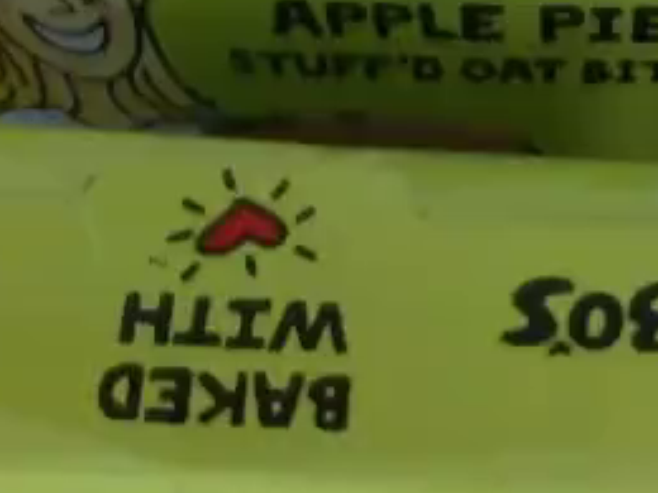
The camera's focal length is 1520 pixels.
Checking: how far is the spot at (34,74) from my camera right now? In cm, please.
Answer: ~28.5 centimetres
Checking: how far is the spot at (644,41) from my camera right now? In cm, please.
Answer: ~25.4 centimetres
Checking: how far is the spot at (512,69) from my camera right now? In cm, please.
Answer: ~26.3 centimetres
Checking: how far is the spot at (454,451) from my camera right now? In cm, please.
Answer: ~17.2 centimetres
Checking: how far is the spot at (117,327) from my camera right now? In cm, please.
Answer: ~18.3 centimetres
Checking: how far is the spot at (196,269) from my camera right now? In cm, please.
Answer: ~18.5 centimetres
